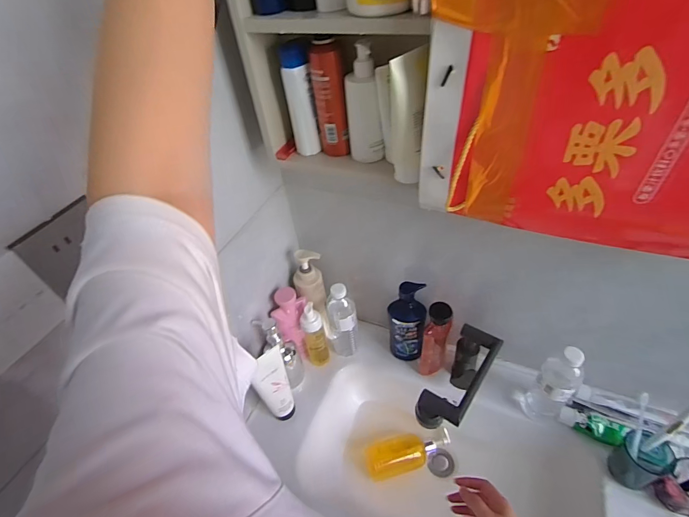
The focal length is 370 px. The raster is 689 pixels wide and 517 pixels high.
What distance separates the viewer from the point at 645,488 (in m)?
0.63

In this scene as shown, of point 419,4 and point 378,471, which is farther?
point 378,471

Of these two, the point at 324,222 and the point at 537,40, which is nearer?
the point at 537,40

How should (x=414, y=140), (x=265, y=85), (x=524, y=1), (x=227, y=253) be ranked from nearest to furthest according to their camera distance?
(x=524, y=1) → (x=414, y=140) → (x=265, y=85) → (x=227, y=253)

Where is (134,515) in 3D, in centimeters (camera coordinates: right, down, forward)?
(-8.5, 10.4, 15.2)

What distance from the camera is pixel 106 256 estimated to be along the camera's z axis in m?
0.19

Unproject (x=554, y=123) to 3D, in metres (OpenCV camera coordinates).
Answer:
(0.205, -0.132, 0.356)

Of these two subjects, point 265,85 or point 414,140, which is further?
point 265,85

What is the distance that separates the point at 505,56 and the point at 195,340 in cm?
35.6

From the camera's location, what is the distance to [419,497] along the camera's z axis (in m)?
0.78

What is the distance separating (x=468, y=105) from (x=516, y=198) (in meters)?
0.13

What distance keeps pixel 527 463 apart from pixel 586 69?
732 mm

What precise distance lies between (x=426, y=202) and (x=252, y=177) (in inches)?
12.37

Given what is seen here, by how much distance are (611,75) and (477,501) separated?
519 mm

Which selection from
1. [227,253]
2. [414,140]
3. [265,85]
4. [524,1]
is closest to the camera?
[524,1]

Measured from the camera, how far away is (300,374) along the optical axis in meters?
0.82

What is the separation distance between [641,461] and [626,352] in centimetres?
39.7

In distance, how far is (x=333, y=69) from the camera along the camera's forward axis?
484mm

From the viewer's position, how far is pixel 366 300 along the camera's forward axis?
93.5cm

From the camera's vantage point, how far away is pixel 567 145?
0.37 meters

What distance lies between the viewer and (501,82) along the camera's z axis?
355 mm

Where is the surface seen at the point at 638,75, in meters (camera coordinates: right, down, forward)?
(0.248, -0.155, 0.306)

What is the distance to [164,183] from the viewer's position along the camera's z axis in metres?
0.21
